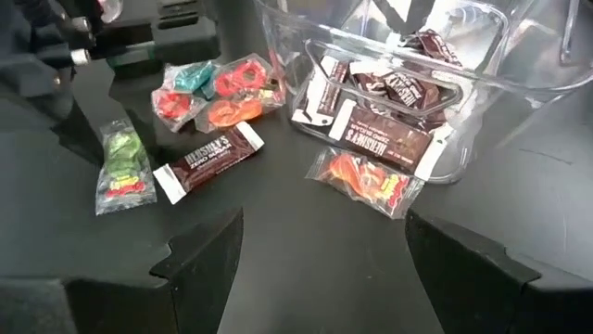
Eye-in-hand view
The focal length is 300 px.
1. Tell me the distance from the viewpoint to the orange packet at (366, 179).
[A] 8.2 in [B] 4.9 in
A
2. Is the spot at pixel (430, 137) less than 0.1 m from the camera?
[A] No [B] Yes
A
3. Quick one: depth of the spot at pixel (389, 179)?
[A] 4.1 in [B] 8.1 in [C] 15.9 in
B
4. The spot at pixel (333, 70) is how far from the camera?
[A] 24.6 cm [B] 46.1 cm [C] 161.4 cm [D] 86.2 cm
A
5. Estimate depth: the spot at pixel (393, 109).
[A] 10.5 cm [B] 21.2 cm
B
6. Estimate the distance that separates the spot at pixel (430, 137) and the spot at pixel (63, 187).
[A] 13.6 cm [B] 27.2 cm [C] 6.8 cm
B
